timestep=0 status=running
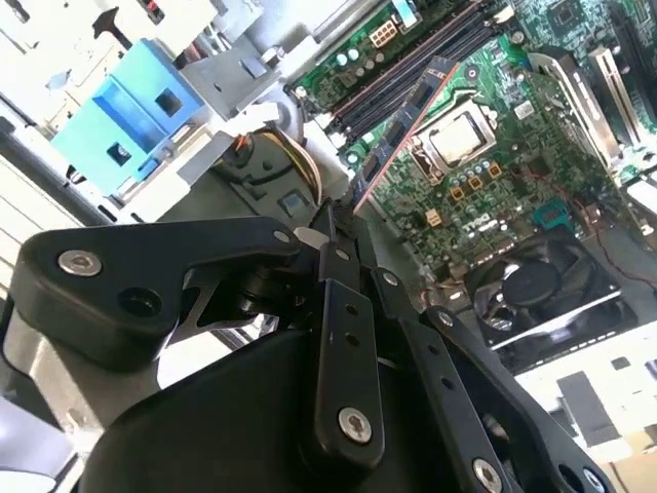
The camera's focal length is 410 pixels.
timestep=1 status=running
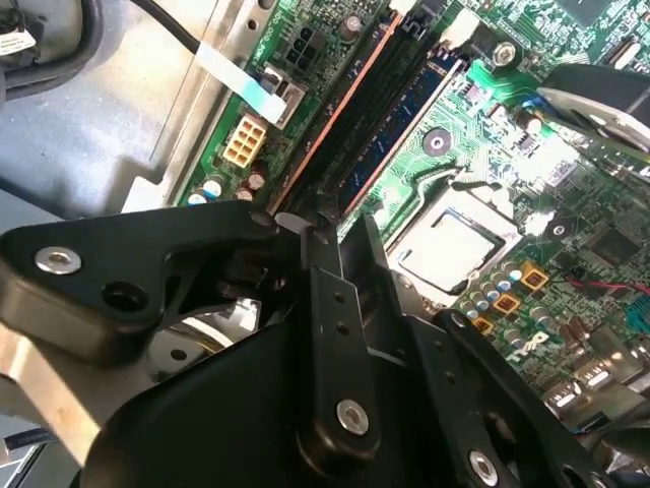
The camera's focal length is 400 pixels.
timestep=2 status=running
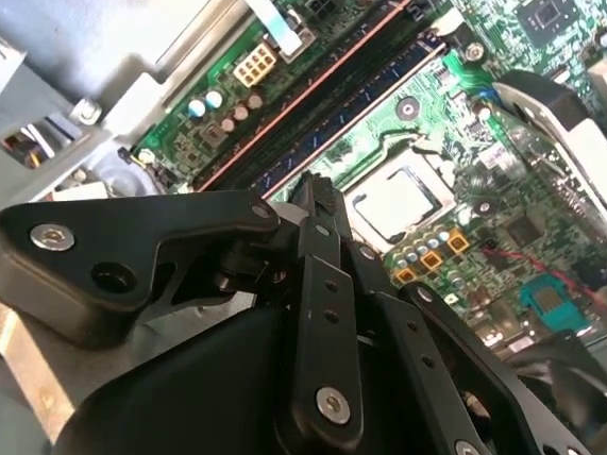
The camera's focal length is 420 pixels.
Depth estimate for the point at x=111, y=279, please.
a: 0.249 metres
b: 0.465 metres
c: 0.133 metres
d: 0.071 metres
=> d
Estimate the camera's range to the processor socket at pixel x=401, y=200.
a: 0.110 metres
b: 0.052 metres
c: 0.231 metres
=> c
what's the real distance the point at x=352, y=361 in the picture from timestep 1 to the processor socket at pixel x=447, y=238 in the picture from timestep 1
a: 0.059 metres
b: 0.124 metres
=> b
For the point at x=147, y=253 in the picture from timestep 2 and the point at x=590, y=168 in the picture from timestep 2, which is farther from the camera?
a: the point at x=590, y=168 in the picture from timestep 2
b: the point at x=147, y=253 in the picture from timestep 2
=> a
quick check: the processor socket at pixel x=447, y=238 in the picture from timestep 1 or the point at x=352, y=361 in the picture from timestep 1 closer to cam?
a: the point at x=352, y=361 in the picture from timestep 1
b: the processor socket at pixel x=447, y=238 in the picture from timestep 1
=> a
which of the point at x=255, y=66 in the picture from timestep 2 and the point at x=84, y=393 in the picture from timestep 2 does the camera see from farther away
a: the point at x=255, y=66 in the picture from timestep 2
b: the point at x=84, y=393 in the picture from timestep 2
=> a
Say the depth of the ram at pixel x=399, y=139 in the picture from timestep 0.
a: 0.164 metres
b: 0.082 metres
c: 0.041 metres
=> a
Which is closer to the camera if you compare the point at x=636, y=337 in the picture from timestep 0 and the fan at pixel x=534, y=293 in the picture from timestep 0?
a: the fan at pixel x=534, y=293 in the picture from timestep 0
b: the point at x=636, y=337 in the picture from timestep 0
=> b
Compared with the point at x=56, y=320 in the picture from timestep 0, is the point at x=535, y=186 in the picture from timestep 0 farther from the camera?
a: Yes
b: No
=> a
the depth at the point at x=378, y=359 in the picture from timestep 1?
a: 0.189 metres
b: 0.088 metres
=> b
